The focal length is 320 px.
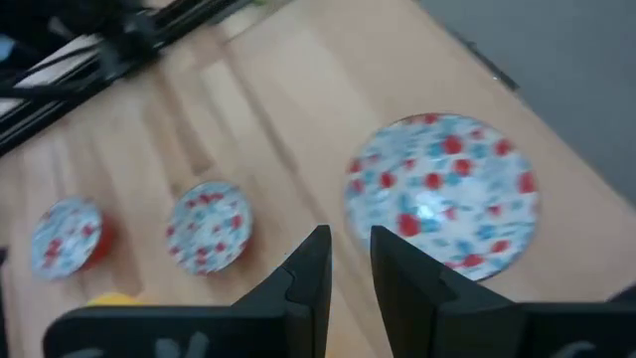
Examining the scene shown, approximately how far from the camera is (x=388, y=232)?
0.10 metres

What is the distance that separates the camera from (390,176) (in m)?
0.26

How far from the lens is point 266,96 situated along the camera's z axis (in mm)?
338

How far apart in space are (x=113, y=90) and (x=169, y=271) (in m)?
0.38

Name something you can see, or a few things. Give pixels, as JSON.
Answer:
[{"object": "bowl", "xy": [443, 194]}]

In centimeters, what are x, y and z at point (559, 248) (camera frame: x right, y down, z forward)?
(17.6, 4.9, 23.2)

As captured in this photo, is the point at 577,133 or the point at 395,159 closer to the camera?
the point at 395,159

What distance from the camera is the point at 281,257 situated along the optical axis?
432 millimetres

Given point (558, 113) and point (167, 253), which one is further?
point (558, 113)

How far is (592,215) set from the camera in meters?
0.23

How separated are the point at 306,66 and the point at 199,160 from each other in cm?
26.3

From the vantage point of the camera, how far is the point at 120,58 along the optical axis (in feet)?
1.95

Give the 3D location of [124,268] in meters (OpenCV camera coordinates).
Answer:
(-0.291, 0.132, 0.479)

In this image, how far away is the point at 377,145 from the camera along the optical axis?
237 millimetres

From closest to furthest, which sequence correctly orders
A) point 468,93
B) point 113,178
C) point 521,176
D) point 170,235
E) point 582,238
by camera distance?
point 521,176, point 582,238, point 468,93, point 170,235, point 113,178

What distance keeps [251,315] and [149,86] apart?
0.66 metres

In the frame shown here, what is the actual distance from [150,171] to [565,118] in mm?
1471

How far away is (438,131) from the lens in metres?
0.23
